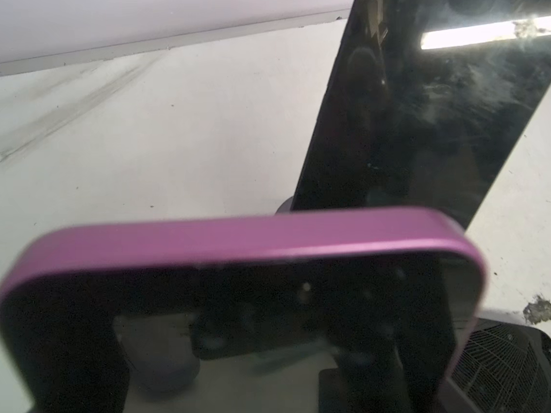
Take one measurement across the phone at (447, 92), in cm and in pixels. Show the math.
Actual span ≈ 7.1 cm
Edge pixels: (336, 58), (529, 118)
Apparent span = √((529 - 336)² + (118 - 58)²) = 202 px
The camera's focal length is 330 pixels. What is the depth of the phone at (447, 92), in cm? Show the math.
Depth = focal length × actual span / apparent span = 330 × 7.1 / 202 = 11.6 cm
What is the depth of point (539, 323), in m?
0.217
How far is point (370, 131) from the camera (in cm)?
13.2
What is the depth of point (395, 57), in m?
0.121
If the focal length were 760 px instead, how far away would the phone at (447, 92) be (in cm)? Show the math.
Depth = focal length × actual span / apparent span = 760 × 7.1 / 202 = 26.7 cm
